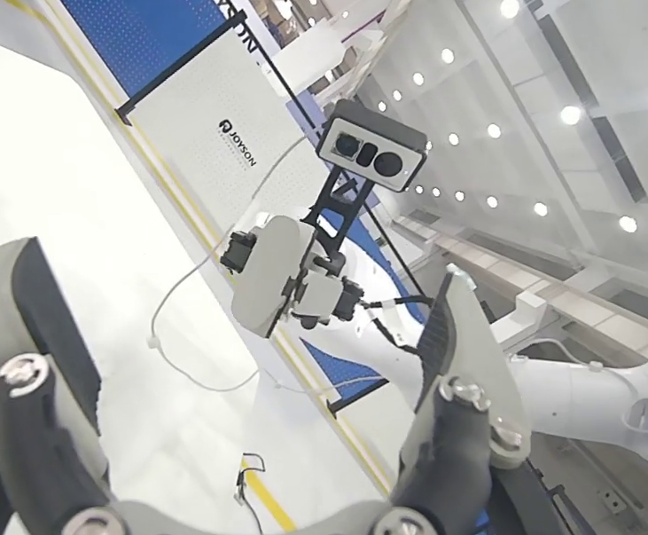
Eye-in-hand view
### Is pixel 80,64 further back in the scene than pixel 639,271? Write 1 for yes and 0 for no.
0

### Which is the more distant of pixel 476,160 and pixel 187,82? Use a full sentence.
Measured from the camera, the farther of pixel 476,160 and pixel 187,82 is pixel 476,160.

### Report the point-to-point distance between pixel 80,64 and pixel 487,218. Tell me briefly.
Straight-line distance, pixel 80,64 to pixel 487,218: 25.7 feet.

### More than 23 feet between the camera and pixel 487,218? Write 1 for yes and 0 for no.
1

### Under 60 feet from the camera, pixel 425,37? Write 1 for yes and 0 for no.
1

